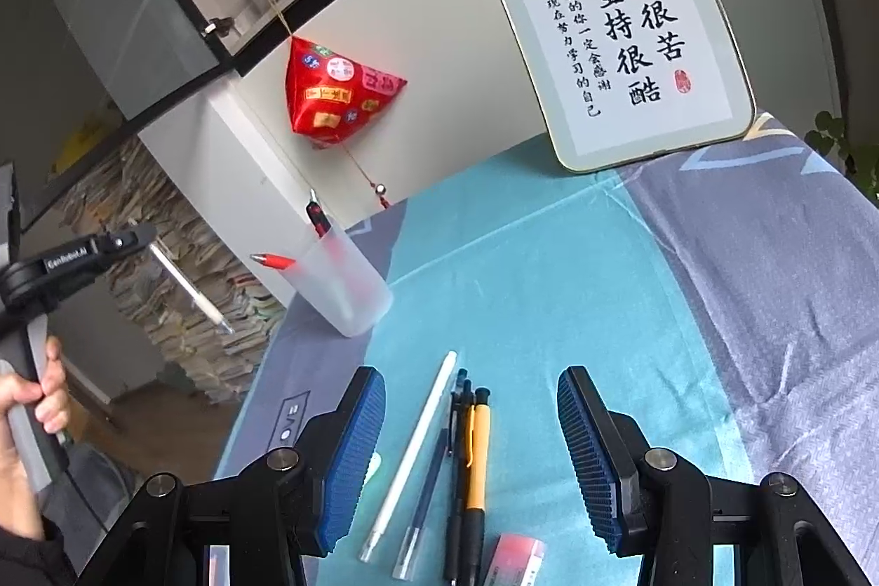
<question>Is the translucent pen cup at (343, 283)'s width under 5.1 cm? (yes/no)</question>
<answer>No</answer>
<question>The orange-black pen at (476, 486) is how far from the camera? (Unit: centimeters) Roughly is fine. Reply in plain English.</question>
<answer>The orange-black pen at (476, 486) has a depth from the camera of 20 cm.</answer>
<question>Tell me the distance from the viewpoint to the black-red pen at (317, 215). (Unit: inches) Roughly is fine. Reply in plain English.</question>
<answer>From where the picture was taken, the black-red pen at (317, 215) is about 13 in away.</answer>
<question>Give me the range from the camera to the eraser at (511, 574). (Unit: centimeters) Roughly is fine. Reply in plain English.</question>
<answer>The z-distance from the camera to the eraser at (511, 574) is 16 cm.</answer>
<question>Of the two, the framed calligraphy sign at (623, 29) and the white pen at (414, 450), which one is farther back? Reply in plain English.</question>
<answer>Between the white pen at (414, 450) and the framed calligraphy sign at (623, 29), the one that lies farther from the camera is the framed calligraphy sign.</answer>
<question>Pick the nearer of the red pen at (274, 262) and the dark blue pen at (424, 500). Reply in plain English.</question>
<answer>Of the red pen at (274, 262) and the dark blue pen at (424, 500), the camera is closer to the dark blue pen.</answer>
